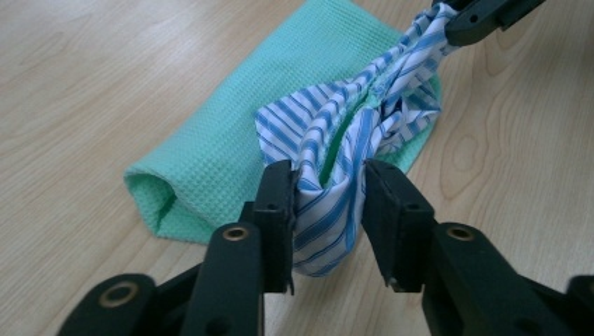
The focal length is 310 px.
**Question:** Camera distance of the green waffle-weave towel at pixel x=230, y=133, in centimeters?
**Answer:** About 14.4 centimeters

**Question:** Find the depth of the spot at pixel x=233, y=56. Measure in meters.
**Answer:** About 0.205 meters

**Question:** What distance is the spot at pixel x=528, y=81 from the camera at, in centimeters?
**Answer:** About 19.1 centimeters

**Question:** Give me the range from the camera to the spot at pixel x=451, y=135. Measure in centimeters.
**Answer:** About 17.3 centimeters

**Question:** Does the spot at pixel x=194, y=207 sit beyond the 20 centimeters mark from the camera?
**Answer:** No

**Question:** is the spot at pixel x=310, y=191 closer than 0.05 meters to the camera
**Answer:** No

